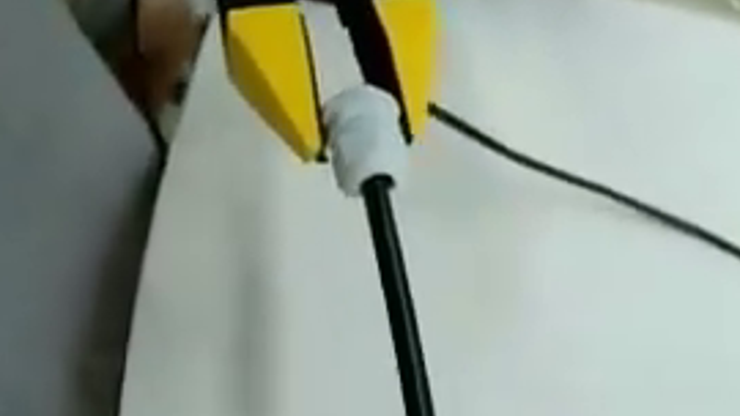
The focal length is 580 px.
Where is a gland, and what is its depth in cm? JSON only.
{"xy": [357, 138], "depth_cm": 14.2}
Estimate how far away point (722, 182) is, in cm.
38.2
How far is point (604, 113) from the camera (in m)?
0.409
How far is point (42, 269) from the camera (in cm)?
22.8
